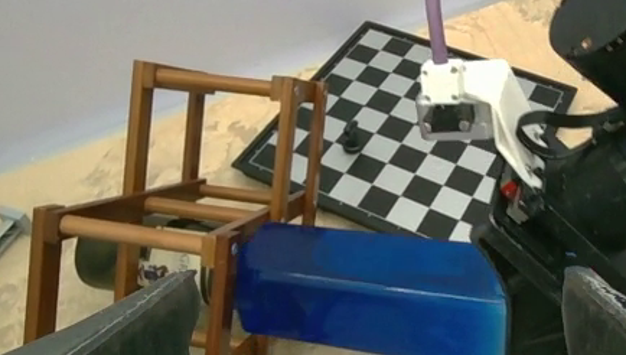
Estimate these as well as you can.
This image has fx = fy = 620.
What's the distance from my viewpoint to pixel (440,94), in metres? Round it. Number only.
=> 0.29
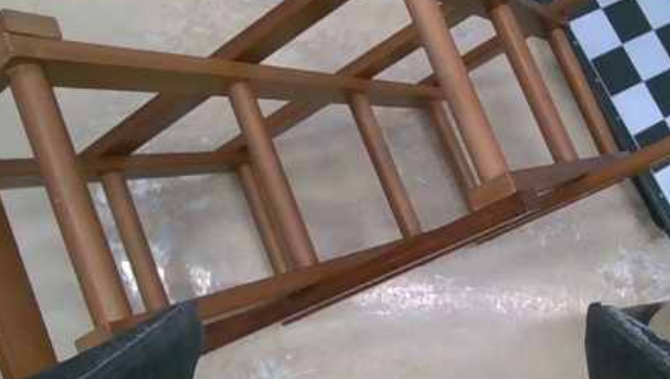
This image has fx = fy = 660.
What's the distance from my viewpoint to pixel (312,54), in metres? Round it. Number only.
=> 0.51
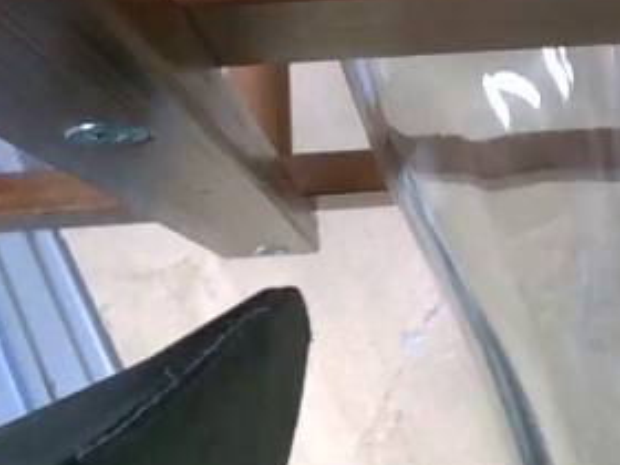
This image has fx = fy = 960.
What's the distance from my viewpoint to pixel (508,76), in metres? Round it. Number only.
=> 0.13
